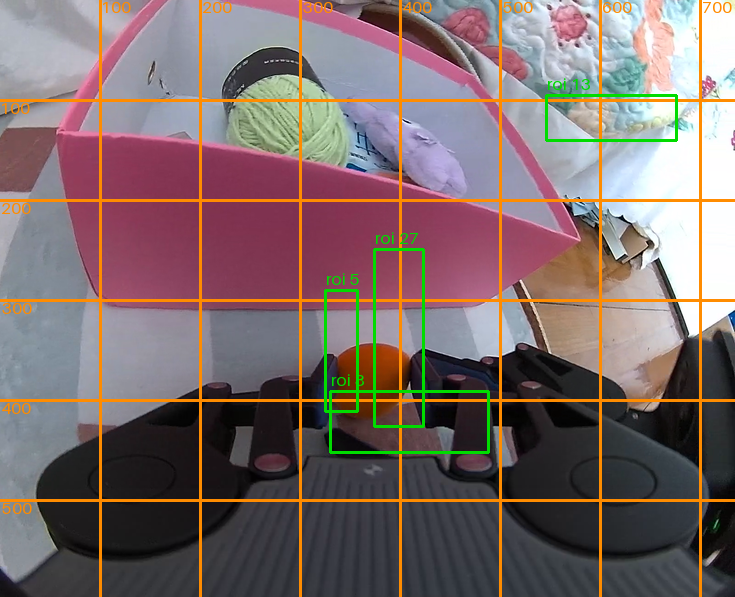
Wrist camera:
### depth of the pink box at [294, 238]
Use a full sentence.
The estimated depth of the pink box at [294, 238] from the camera is 131 mm.

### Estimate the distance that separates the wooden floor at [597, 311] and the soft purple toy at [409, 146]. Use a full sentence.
The wooden floor at [597, 311] and the soft purple toy at [409, 146] are 426 mm apart.

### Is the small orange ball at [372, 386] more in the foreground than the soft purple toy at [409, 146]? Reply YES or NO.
YES

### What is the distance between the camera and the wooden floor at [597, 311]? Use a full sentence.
From where the picture was taken, the wooden floor at [597, 311] is about 462 mm away.

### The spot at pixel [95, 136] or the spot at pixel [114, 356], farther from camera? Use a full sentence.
Depth comparison of the spot at pixel [95, 136] and the spot at pixel [114, 356]: the farther is the spot at pixel [114, 356].

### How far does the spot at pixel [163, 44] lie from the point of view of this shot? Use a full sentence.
The range from the camera to the spot at pixel [163, 44] is 169 mm.

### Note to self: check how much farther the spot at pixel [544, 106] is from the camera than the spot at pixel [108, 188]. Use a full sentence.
In this image, the spot at pixel [544, 106] is behind the spot at pixel [108, 188] by roughly 228 mm.

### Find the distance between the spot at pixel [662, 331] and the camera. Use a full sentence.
The distance between the lens and the spot at pixel [662, 331] is 753 mm.

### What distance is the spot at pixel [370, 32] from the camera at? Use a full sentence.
Seen from the camera, the spot at pixel [370, 32] lies at a depth of 224 mm.

